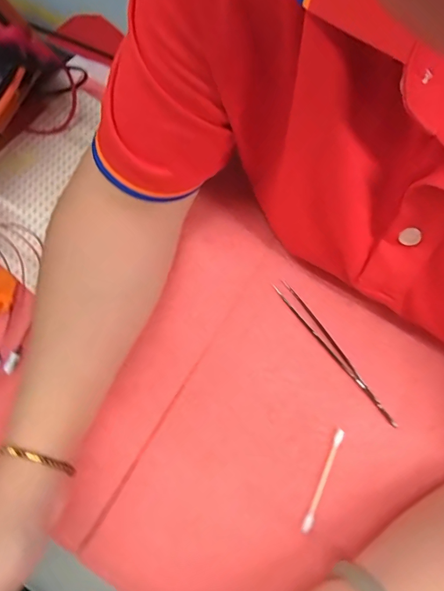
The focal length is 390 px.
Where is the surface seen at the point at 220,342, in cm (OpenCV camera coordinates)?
(-0.1, 3.7, 31.0)

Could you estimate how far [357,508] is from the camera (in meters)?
0.271

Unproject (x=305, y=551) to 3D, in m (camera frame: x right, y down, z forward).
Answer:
(0.057, 0.174, 0.262)

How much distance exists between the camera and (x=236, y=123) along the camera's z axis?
22.9cm

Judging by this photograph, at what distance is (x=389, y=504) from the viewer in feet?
0.888

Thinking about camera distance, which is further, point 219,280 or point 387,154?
point 219,280

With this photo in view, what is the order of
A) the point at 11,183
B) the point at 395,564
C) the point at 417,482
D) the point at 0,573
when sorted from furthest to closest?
the point at 11,183
the point at 417,482
the point at 395,564
the point at 0,573

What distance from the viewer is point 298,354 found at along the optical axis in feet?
0.996

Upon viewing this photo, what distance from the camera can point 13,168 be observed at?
0.353m

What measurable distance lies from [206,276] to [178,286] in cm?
2.5

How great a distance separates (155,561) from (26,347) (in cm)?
18.3

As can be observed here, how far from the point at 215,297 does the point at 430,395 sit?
17.7 centimetres

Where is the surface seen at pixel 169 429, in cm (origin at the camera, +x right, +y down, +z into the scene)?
(-3.9, 10.1, 29.1)

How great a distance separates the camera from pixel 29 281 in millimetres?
327

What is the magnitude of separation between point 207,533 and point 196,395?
94 mm

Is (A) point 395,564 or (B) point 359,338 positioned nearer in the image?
(A) point 395,564

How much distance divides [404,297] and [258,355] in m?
0.113

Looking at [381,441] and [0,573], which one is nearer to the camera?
[0,573]

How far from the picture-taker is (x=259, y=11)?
0.574ft

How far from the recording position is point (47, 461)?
8.84 inches

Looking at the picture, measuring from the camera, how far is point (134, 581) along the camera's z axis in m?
0.260

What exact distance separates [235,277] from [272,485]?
0.525 ft

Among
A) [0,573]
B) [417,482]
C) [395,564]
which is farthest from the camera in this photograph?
[417,482]
